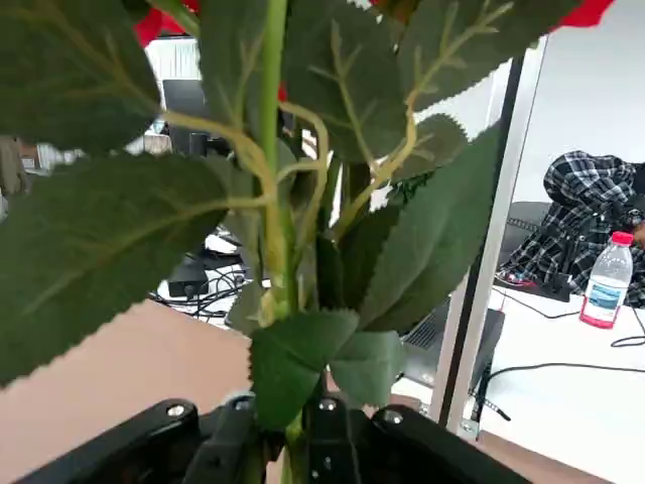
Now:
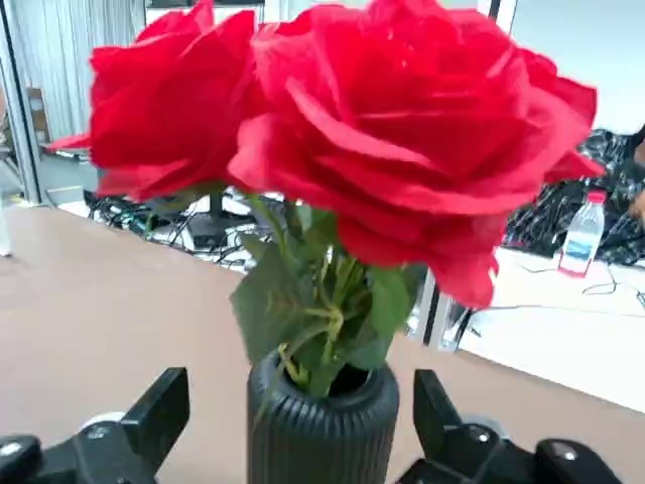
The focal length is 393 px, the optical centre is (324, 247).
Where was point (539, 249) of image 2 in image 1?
[552, 289]
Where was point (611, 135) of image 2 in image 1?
[620, 162]
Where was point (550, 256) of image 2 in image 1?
[567, 298]
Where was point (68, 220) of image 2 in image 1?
hidden
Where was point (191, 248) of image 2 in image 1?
[166, 297]
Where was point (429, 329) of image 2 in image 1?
[444, 409]
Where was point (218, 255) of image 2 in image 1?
[196, 305]
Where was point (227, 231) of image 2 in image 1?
[208, 274]
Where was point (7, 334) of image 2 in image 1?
out of view
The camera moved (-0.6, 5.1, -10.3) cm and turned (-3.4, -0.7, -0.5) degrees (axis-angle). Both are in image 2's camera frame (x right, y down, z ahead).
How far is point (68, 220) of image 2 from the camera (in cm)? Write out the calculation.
In image 1: hidden, so can't triangulate
Depth ~ 103.8 cm
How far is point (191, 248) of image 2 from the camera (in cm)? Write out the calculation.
In image 1: (166, 297)
Lens distortion: small
Corrected for the turn = (166, 297) rotated by (3.4, 0.7, 0.5) degrees = (172, 272)
Shift in y = 272 - 248 = 24 px
Pixels from centre = 272 - 247 = 25 px
Depth = (focal length * move down - pixels from centre * move ahead) / shift = (393 * 5.1 - 25 * (-10.3)) / 24 = (2004.3 - (-257.5)) / 24 = 2261.8 / 24 = 94.2 cm
